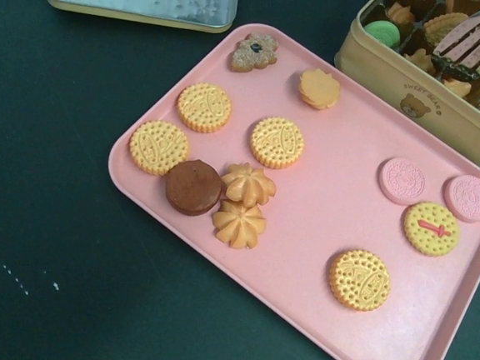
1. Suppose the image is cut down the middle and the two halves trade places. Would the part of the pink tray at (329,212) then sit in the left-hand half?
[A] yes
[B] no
A
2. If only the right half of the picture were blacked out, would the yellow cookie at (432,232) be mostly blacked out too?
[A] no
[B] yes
B
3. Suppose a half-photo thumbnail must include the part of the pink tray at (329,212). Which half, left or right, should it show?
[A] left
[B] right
B
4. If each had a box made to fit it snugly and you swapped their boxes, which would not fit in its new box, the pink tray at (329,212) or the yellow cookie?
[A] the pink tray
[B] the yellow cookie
A
